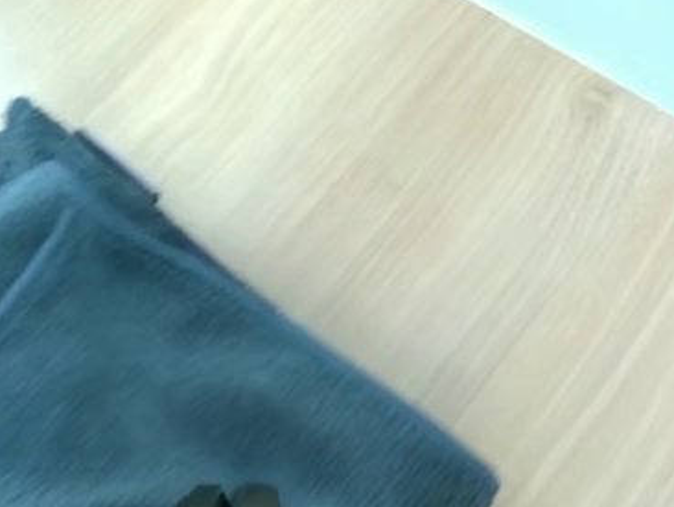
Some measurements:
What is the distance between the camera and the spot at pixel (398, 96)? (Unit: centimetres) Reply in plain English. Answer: About 25.0 centimeters.
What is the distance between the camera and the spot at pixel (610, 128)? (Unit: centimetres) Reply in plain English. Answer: About 24.2 centimeters.
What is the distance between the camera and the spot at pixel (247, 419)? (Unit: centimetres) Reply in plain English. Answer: About 18.3 centimeters.
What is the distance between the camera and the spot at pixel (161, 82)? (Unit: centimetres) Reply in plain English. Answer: About 25.6 centimeters.
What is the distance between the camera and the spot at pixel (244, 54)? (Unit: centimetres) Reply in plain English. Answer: About 25.9 centimeters.
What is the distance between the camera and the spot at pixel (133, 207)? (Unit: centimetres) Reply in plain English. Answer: About 21.0 centimeters.
